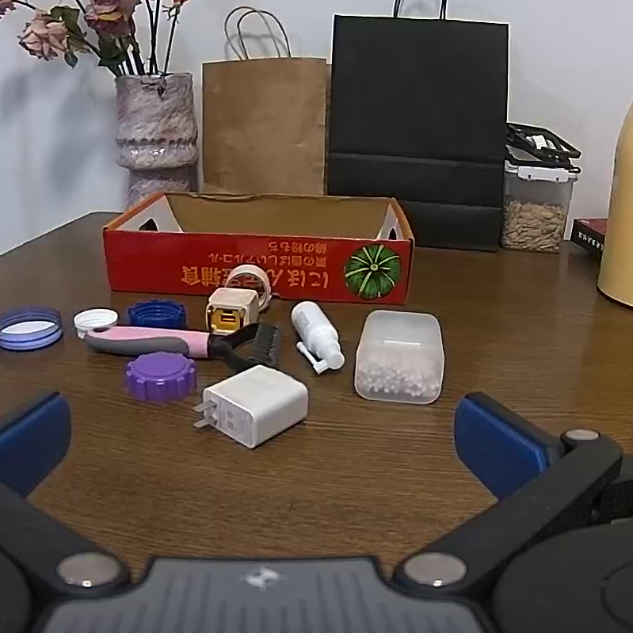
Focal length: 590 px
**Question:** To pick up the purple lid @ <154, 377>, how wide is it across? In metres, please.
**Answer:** 0.053 m

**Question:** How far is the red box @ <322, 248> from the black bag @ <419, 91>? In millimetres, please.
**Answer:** 335 mm

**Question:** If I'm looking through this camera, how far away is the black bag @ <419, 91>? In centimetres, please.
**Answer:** 78.9 cm

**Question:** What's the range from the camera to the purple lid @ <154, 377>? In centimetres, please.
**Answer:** 42.5 cm

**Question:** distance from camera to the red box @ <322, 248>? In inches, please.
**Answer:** 23.6 in

